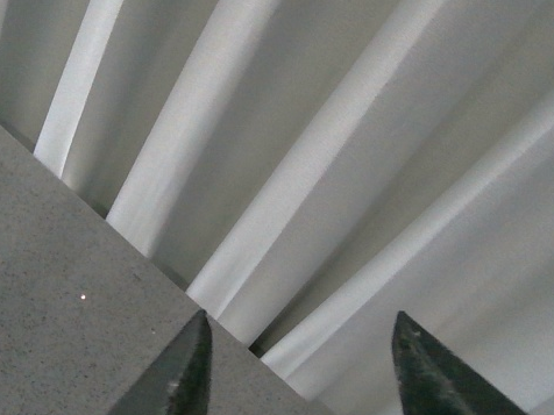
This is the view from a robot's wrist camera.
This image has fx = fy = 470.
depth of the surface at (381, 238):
51.9 cm.
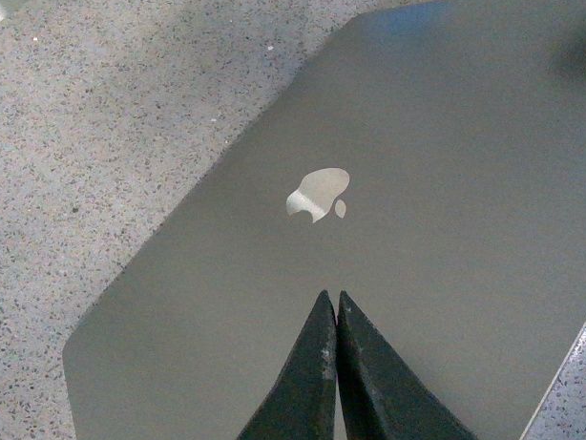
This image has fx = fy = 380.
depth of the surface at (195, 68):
29.2 cm.
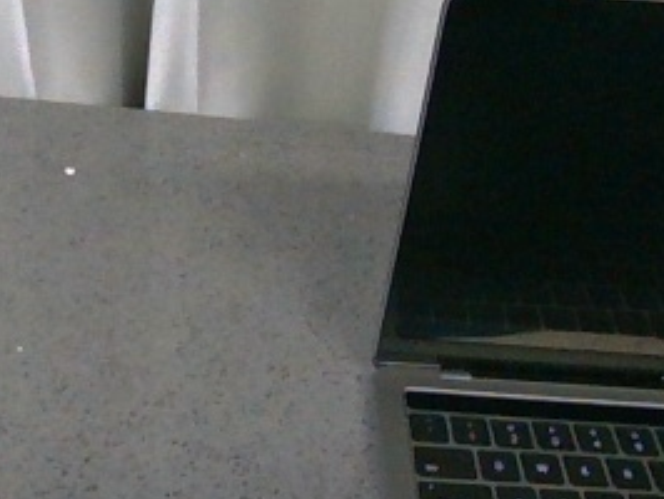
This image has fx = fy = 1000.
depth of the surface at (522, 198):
43.4 cm.
